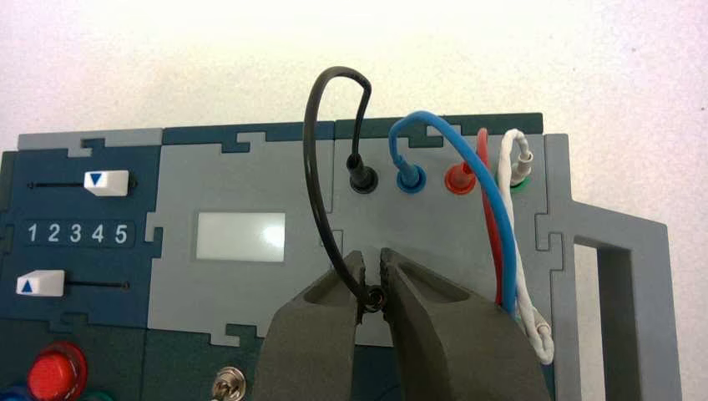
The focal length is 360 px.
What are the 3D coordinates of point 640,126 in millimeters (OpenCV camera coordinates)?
(197, -49, 240)

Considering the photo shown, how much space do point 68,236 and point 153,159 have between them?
66mm

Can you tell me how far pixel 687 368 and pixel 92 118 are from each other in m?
0.480

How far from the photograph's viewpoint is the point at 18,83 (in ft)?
1.086

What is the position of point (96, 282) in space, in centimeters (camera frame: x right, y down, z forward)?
(-14.1, 4.7, 19.4)

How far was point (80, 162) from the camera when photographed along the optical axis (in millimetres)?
206

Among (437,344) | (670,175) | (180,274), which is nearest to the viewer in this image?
(437,344)

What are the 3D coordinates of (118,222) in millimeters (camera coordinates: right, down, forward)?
(-131, 13, 197)

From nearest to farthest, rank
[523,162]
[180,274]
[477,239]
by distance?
[523,162], [477,239], [180,274]

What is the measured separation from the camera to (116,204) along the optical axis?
0.199m

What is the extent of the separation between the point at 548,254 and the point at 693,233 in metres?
0.147

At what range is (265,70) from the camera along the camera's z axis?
11.43 inches

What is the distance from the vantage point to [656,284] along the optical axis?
150mm

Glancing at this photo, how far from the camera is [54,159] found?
20.9cm

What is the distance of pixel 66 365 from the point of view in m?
0.185

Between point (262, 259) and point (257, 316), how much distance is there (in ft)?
0.093

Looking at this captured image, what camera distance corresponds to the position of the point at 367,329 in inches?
6.62

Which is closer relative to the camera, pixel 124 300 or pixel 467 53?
pixel 124 300

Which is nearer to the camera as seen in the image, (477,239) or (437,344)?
(437,344)

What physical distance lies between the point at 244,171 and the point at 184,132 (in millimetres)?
43

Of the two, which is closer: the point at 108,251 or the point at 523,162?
the point at 523,162

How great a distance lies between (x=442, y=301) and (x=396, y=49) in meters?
0.232

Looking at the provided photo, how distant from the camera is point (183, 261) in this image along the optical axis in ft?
0.620
